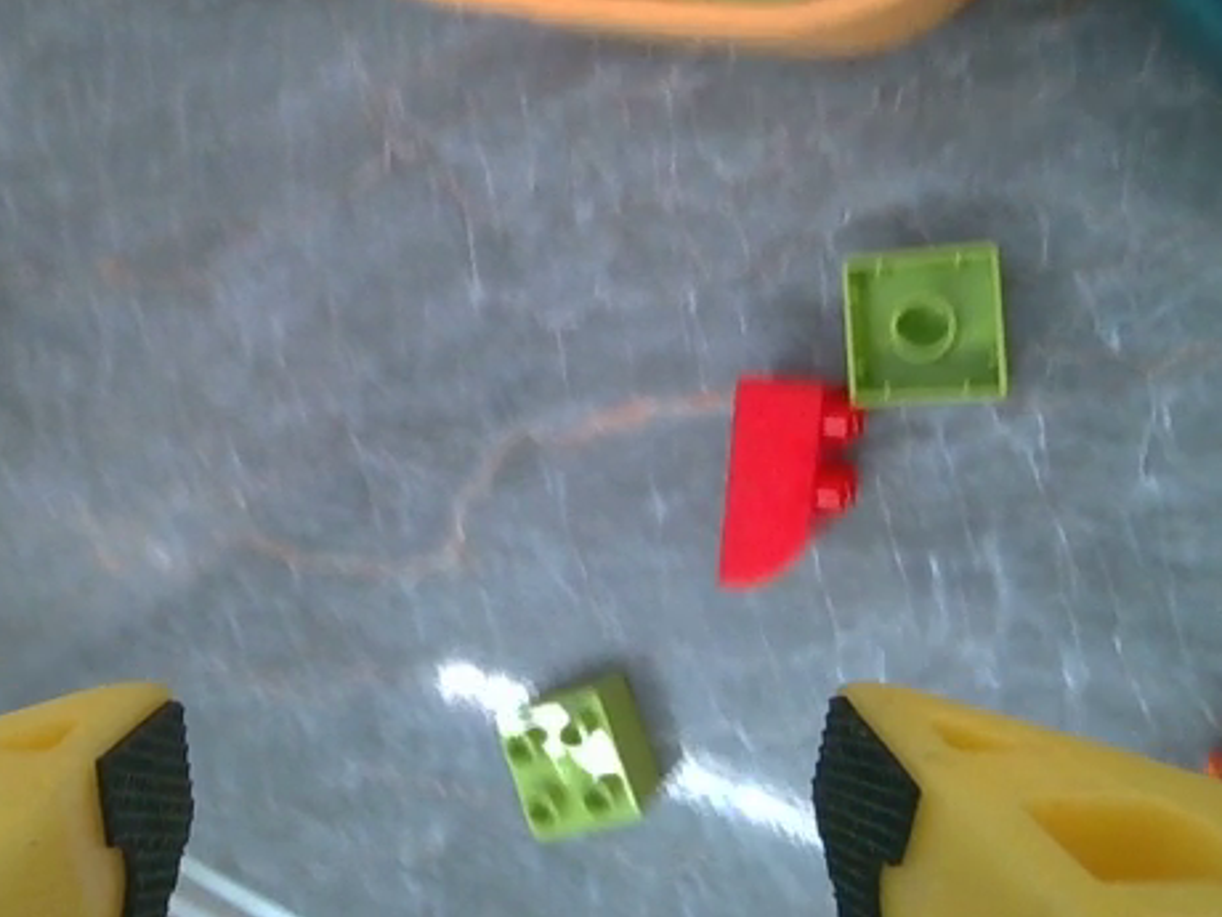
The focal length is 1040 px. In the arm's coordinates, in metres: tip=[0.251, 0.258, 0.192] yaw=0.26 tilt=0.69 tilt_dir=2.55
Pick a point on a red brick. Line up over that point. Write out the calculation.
Red brick: at (782, 482)
Going straight down, the gripper lands at: (854, 517)
Gap right in the picture ≈ -0.010 m
Gap up in the picture ≈ 0.010 m
Picture right, in the arm's axes = (cos(yaw), sin(yaw)) = (cos(0.26), sin(0.26)) = (0.966, 0.257)
Picture up, in the arm's axes = (-sin(yaw), cos(yaw)) = (-0.257, 0.966)
Move = gap right × picture right + gap up × picture up = -0.010 × (0.966, 0.257) + 0.010 × (-0.257, 0.966) = (-0.012, 0.007) m
New position = tip + move = (0.251, 0.258) + (-0.012, 0.007) = (0.239, 0.265) m
Distance to move = √((-0.012)² + 0.007²) = 0.014 m
Already lined up (within 0.02 m)? 0.014 < 0.02, so yes
